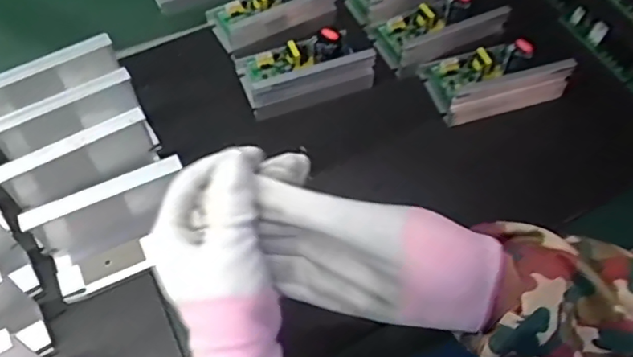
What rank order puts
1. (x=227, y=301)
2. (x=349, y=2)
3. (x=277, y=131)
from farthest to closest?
(x=349, y=2)
(x=277, y=131)
(x=227, y=301)

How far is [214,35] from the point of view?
0.658m

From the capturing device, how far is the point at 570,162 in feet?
1.905

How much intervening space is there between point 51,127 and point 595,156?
1.783ft

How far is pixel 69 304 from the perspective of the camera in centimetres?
48.4

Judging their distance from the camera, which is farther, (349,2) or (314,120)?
(349,2)

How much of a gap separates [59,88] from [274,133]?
0.233 metres

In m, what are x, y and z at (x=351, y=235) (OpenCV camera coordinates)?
(0.020, 0.033, 0.328)

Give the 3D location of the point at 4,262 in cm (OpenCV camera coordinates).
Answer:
(-27.1, 7.3, 50.3)

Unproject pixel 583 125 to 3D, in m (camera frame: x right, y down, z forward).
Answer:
(0.272, -0.054, 0.590)

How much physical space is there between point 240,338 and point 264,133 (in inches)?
11.46

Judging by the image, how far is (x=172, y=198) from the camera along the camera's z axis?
33.3cm

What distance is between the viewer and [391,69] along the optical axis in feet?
2.057

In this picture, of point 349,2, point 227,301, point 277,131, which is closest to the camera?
point 227,301

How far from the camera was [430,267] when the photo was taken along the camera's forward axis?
0.321m

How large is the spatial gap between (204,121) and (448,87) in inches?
9.85

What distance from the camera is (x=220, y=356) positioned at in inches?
12.60

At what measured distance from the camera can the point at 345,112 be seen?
0.621 meters

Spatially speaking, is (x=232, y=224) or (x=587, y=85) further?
(x=587, y=85)

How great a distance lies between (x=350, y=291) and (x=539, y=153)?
0.322 metres

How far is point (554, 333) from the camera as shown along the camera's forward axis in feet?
1.139

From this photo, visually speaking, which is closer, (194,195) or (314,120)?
(194,195)

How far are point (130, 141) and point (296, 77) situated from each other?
6.67 inches
